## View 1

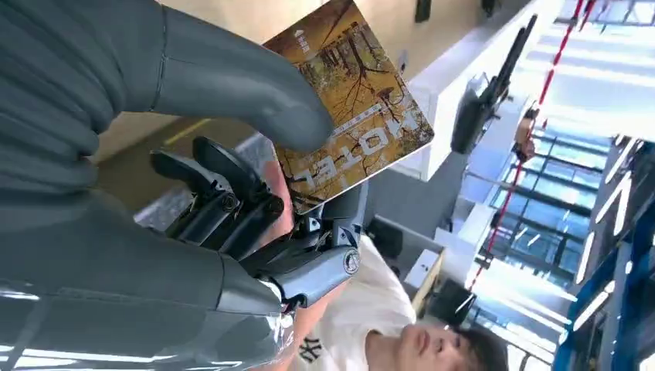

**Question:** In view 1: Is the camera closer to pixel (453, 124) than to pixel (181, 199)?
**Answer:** Nope.

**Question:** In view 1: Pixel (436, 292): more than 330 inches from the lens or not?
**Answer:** Nope.

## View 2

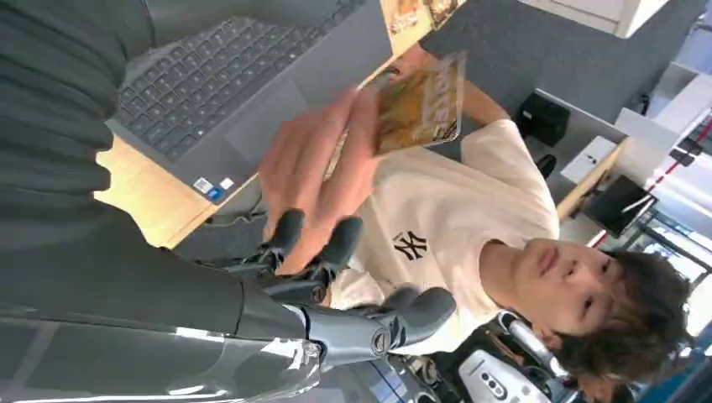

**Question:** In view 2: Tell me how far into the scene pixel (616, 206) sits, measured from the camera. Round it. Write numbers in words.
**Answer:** One hundred fourteen inches.

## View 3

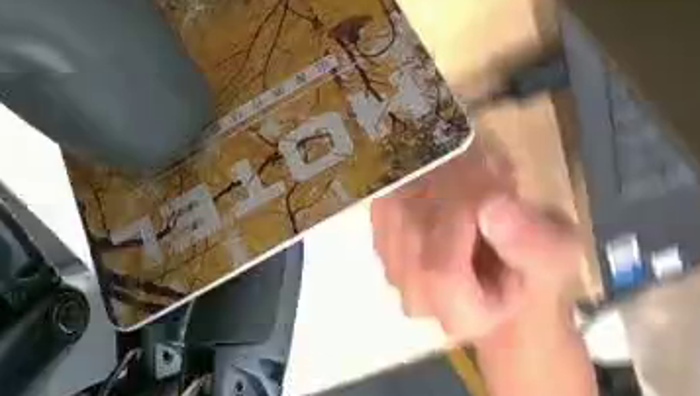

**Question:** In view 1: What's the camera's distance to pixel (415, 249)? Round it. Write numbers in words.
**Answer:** One hundred twenty-eight inches.

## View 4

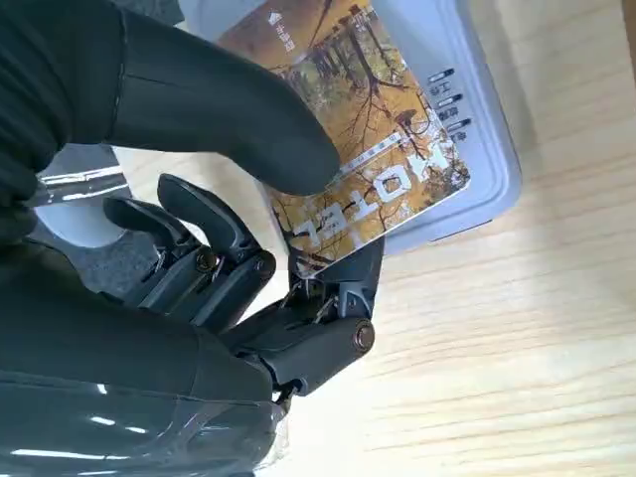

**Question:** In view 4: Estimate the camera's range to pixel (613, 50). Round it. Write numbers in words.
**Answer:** Six inches.

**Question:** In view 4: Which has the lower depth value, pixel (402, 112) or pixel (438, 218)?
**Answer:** Pixel (402, 112).

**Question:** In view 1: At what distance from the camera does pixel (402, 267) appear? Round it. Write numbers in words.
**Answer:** One hundred twenty-nine inches.

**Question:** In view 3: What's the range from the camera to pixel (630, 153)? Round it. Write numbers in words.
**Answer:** Eighteen inches.

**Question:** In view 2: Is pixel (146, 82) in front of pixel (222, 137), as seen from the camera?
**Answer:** Yep.

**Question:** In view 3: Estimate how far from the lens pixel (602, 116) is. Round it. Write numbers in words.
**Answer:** Seventeen inches.

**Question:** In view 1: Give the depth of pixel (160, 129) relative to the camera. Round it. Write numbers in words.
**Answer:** Eighteen inches.

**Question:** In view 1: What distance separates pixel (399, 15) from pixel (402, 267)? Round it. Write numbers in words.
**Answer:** One hundred seven inches.

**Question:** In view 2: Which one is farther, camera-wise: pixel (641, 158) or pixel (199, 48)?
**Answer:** Pixel (641, 158).

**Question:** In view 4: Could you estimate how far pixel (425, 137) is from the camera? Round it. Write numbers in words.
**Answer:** Five inches.

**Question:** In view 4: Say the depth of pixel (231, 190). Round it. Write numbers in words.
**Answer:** Eight inches.

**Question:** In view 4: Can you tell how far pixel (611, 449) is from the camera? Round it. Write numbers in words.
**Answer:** Seven inches.

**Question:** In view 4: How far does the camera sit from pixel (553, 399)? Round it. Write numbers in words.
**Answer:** Seven inches.

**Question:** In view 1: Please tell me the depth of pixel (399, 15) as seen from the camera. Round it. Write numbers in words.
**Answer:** Thirty-six inches.

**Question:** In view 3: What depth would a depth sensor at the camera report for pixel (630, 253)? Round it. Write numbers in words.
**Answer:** Twenty-one inches.

